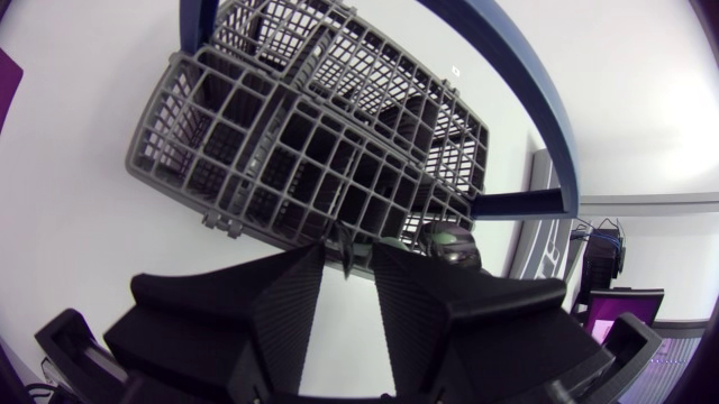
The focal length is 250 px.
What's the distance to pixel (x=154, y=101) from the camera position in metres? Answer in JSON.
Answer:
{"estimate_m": 0.088}
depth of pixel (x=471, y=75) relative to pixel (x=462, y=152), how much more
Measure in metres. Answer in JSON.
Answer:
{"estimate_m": 0.205}
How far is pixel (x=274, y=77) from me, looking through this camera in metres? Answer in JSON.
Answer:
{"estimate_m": 0.115}
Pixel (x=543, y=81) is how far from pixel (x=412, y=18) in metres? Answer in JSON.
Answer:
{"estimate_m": 0.363}
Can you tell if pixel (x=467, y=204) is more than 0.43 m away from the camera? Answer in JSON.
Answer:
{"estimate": false}
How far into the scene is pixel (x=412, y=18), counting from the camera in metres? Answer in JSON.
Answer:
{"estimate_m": 0.331}
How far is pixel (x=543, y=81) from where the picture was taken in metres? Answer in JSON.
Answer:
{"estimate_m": 0.053}
